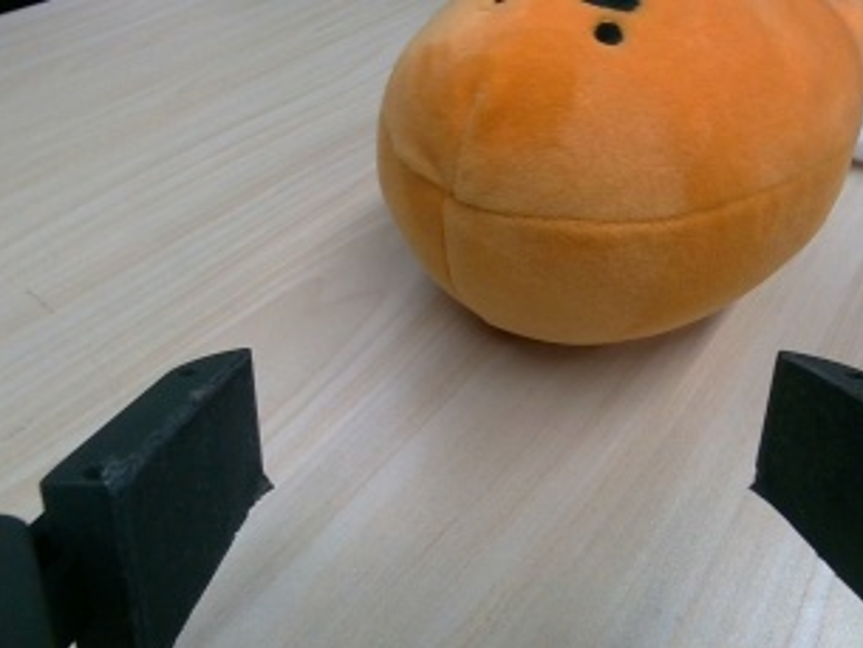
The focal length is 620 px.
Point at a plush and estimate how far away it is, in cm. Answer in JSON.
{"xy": [615, 140], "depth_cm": 13.7}
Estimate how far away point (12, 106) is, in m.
0.308
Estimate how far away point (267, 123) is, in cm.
29.6
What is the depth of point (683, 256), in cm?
14.8
